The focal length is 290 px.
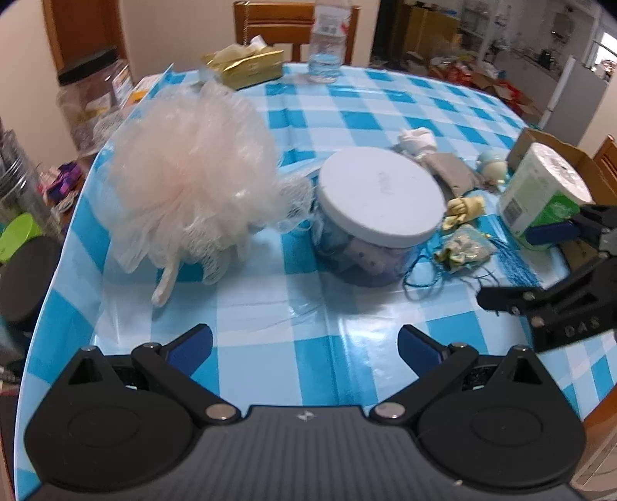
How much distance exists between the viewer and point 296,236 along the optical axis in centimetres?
24.9

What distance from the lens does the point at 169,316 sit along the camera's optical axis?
198 mm

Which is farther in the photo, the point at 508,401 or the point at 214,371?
the point at 214,371

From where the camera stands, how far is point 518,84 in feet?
9.073

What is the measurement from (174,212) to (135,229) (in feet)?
0.101

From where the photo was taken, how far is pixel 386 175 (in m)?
0.202

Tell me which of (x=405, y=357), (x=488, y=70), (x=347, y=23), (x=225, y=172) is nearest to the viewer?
(x=405, y=357)

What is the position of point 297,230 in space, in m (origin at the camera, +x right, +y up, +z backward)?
(-0.007, 0.024, -0.252)

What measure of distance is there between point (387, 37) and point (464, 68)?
4.125ft

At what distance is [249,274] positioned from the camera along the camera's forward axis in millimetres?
224

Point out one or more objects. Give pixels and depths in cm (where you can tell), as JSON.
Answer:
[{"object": "white lid", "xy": [380, 201], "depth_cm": 18.5}, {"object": "pale pink mesh bath pouf", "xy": [189, 169]}, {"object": "green-wrapped paper roll", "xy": [540, 200], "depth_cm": 22.6}, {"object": "cardboard box", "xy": [556, 148]}]

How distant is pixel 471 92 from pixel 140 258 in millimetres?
801

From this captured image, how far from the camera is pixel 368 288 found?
22.4cm

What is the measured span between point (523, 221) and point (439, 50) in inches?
146.56

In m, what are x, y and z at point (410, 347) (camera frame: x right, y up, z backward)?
(0.045, -0.038, -0.115)

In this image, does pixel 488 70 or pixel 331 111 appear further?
pixel 488 70

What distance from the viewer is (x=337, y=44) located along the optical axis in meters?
0.388

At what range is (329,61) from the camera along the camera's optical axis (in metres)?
0.419
